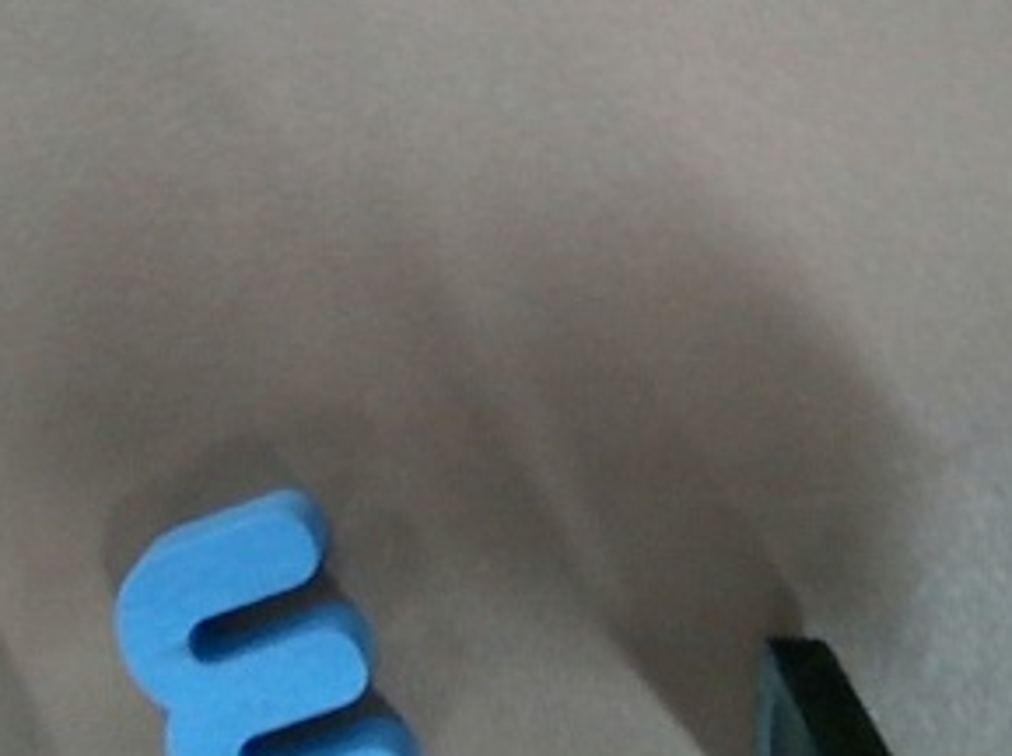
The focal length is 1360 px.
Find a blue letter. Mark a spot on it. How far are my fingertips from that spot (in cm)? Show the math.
Where the fingertips would meet: pixel (360, 699), depth: about 16.4 cm
Blue letter: pixel (257, 691), depth: about 14.3 cm
Forward = object depth - fingertip depth = 14.3 - 16.4 = -2.1 cm
Right of the fingertips: about -0.9 cm
Down from the fingertips: about -0.9 cm
Straight-line distance = sqrt(forward^2 + right^2 + down^2) = sqrt((-2.1)^2 + (-0.9)^2 + (-0.9)^2) = 2.5 cm
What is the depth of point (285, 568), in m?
0.141
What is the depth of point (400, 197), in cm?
14.3
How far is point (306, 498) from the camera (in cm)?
14.7
